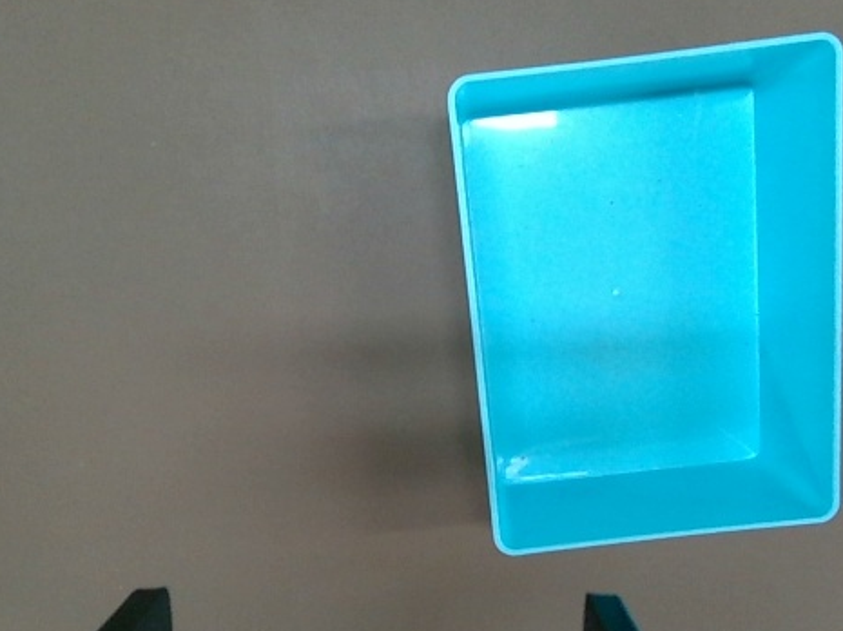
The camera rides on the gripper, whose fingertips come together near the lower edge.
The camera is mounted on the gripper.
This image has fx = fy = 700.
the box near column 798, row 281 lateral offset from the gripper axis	Right: 27 centimeters
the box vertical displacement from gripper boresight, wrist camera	Up: 7 centimeters
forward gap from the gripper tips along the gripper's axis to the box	34 centimeters
